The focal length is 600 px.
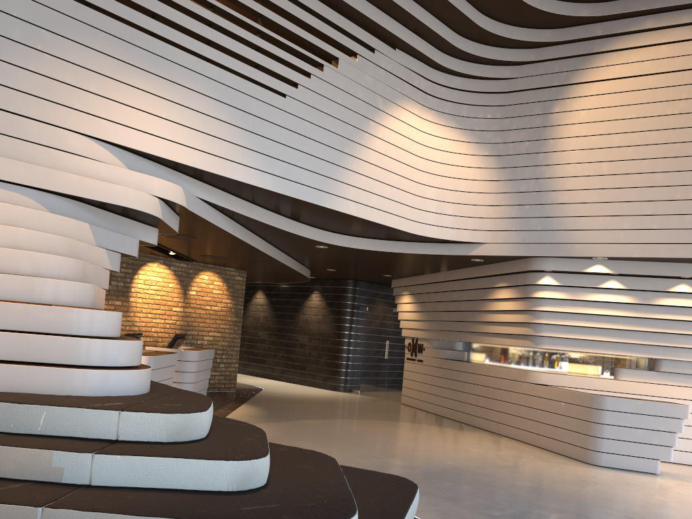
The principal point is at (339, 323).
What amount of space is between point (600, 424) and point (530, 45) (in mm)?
5209

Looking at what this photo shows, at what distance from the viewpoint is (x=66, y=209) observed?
4916 millimetres

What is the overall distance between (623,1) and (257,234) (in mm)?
5605

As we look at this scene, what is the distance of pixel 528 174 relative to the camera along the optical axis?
8.29m

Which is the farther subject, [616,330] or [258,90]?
[616,330]

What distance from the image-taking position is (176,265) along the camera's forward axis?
11.3 metres

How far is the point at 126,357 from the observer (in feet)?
12.8

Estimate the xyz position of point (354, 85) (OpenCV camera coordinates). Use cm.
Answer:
(19, -291, 728)

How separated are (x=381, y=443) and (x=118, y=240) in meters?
4.26

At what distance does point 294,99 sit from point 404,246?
309 centimetres

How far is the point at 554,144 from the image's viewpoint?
814 cm

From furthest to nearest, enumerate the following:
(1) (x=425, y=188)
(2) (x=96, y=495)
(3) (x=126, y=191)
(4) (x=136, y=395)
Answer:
1. (1) (x=425, y=188)
2. (3) (x=126, y=191)
3. (4) (x=136, y=395)
4. (2) (x=96, y=495)

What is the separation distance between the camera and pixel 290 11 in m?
6.52

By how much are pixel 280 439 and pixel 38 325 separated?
427 centimetres

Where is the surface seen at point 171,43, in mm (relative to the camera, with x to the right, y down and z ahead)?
(-1562, -2611, 5548)

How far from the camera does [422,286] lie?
12.0m

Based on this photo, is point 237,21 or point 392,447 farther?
point 392,447

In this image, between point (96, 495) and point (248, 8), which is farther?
point (248, 8)

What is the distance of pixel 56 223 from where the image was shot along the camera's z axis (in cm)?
467

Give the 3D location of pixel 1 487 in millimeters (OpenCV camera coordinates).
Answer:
(-1606, 777, 2831)

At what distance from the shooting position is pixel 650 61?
757 centimetres

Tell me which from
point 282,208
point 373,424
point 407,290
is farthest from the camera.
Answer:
point 407,290

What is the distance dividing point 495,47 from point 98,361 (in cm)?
715
